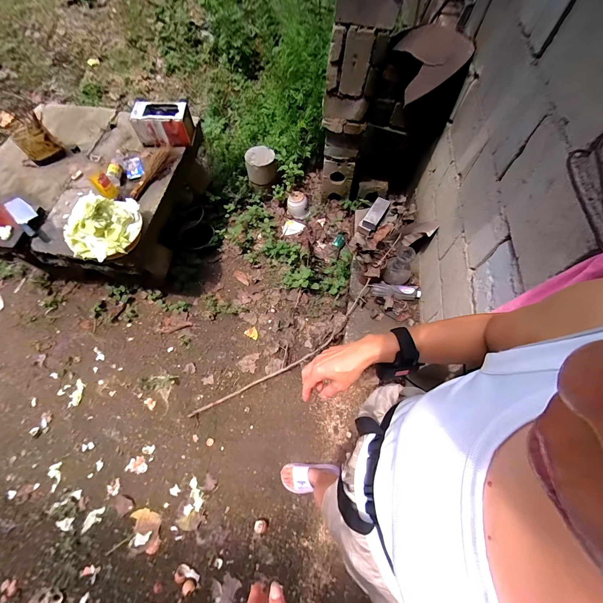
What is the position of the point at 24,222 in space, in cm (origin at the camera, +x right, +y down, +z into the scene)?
(-123.4, -35.3, 124.1)

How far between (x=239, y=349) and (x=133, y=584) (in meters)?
1.059

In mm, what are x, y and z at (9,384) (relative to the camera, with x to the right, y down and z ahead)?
(-1574, 447, 1502)

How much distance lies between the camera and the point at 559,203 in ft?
1.917

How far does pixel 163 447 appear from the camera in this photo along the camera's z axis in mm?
1376

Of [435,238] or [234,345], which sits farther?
[234,345]

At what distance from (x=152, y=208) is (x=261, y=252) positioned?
69.1 centimetres

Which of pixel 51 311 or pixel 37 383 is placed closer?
pixel 37 383

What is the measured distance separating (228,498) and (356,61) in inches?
80.05

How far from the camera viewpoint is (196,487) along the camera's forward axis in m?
1.305

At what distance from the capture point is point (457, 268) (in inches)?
41.79

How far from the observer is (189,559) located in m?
1.193

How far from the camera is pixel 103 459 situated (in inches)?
53.36

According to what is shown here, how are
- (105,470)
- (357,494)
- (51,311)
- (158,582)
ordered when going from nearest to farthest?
(357,494) → (158,582) → (105,470) → (51,311)

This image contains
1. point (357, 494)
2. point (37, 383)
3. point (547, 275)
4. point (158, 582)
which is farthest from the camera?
point (37, 383)

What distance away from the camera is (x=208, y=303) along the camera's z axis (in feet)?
5.660

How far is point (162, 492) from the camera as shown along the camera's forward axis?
4.255 ft

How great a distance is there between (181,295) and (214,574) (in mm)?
1367

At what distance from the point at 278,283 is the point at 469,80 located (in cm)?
131.6

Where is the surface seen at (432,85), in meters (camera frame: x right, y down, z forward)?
(0.544, -0.893, 1.156)

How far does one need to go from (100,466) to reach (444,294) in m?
1.764

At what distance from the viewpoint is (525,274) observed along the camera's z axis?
65.5 cm

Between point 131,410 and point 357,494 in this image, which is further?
point 131,410
